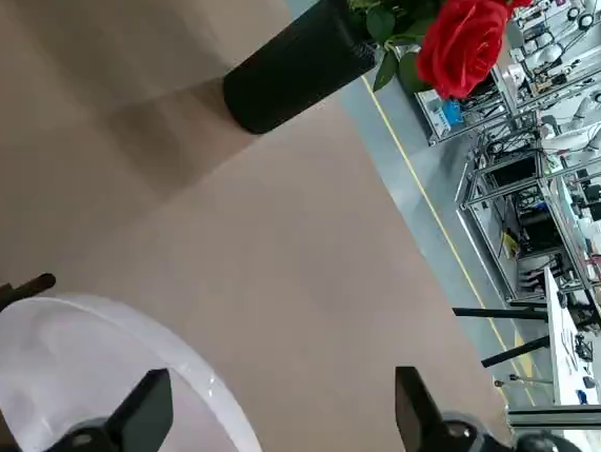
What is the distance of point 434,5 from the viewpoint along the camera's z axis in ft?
1.389

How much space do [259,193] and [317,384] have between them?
0.255 metres

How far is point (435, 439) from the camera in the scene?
3.70 inches

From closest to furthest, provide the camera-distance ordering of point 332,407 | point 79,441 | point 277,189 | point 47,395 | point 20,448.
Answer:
1. point 79,441
2. point 47,395
3. point 20,448
4. point 332,407
5. point 277,189

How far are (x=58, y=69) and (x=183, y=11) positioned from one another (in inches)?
8.53

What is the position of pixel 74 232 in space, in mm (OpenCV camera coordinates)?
(-190, 5, 345)

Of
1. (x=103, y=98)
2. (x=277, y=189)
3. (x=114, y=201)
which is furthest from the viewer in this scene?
(x=277, y=189)

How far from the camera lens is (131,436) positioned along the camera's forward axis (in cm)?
10.9

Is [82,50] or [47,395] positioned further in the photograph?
[82,50]

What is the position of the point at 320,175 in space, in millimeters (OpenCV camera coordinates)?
(33, -82, 666)

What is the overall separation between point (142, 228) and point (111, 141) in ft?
0.293

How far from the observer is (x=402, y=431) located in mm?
128

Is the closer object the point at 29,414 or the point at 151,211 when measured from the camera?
the point at 29,414

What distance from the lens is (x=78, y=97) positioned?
38.6 centimetres

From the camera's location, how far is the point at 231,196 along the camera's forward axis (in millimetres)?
499

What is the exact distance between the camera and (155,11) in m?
0.494

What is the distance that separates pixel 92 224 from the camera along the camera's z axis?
359mm

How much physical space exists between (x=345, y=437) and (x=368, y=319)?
18.4cm

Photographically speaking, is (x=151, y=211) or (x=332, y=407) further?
(x=332, y=407)

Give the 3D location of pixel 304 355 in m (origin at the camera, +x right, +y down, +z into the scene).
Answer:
(0.005, 0.163, 0.510)

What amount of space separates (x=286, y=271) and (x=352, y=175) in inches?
11.23

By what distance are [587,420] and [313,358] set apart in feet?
2.500

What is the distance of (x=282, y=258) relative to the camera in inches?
21.03
